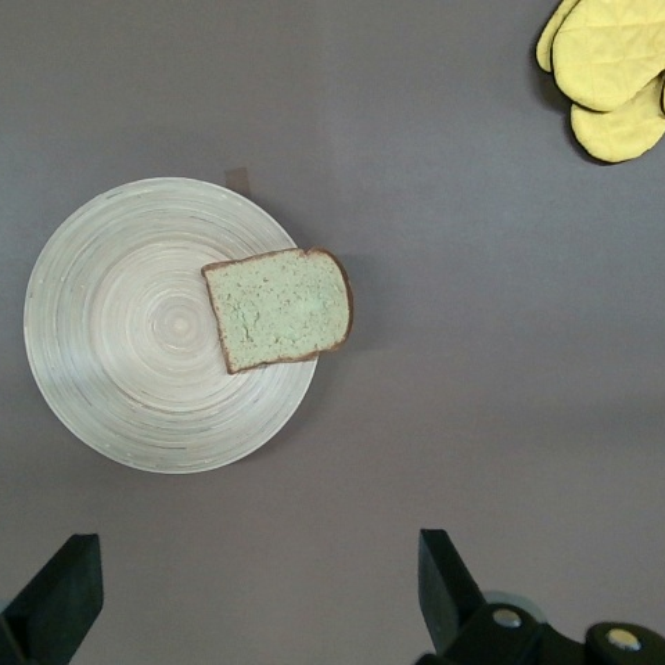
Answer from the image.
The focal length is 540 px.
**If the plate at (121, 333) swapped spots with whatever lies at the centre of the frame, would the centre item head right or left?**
left

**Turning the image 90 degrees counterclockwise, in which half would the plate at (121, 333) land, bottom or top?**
bottom

